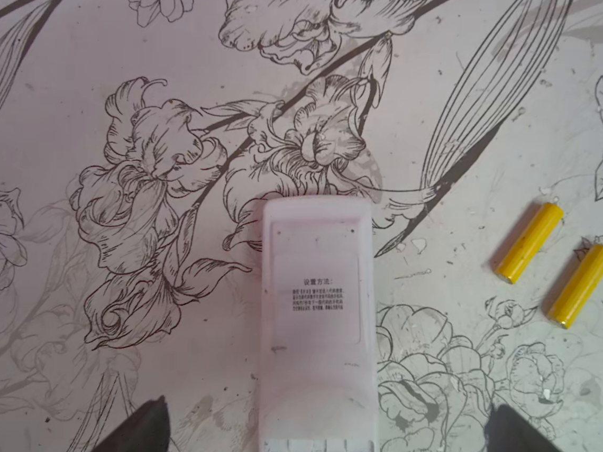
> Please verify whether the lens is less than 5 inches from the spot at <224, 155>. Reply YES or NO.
NO
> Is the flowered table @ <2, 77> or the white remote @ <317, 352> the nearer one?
the white remote
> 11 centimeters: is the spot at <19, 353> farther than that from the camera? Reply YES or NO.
YES
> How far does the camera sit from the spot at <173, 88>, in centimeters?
about 21.4 centimeters
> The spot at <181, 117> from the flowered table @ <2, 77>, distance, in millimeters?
about 116 millimeters
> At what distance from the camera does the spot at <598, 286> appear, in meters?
about 0.170 meters
